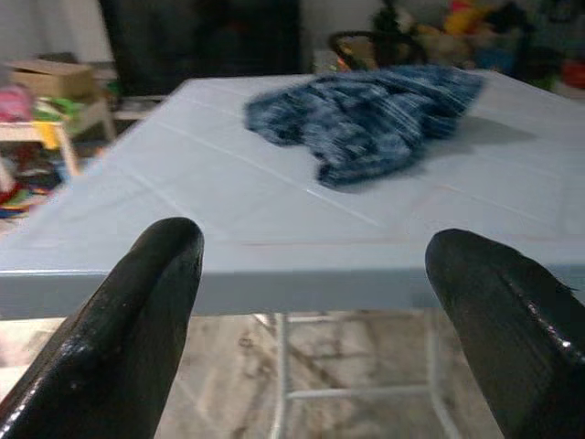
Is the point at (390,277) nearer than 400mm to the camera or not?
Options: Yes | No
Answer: Yes
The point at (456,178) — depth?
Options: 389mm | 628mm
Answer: 389mm
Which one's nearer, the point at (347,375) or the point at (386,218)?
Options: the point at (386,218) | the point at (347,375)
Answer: the point at (386,218)
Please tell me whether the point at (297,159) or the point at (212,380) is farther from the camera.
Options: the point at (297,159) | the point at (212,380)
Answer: the point at (212,380)
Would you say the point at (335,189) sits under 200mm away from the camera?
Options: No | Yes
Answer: No
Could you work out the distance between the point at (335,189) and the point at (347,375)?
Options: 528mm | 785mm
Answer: 785mm
